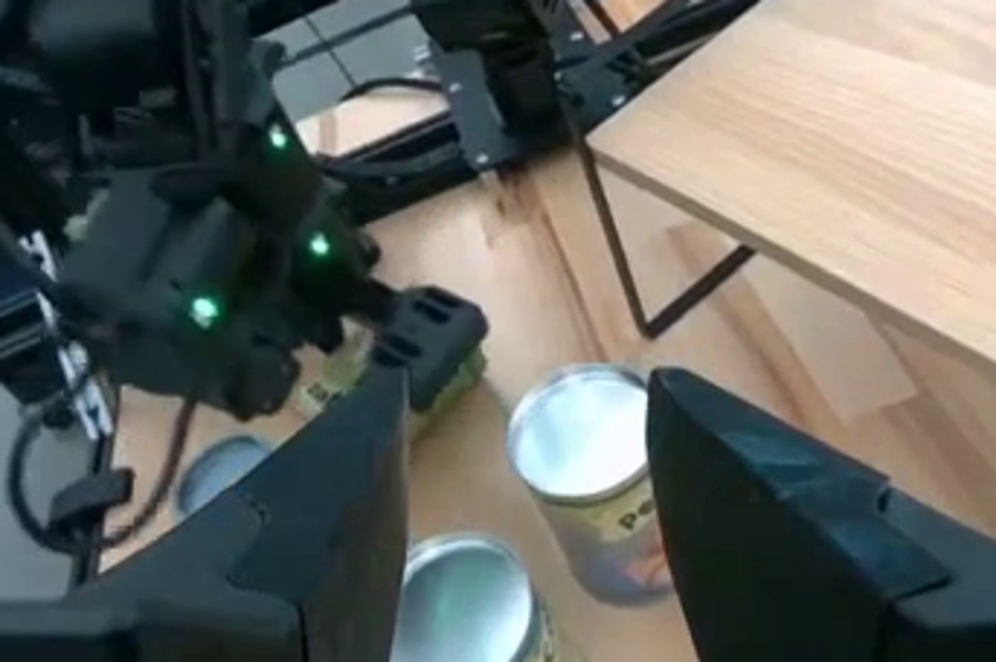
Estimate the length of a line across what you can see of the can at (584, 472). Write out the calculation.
Real size ≈ 11.2 cm
Edges: (570, 367), (601, 600)
Size in pixels = √((601 − 570)² + (600 − 367)²) = 235 px
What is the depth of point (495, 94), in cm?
70.0
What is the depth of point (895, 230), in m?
0.35
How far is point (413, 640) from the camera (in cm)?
36.6
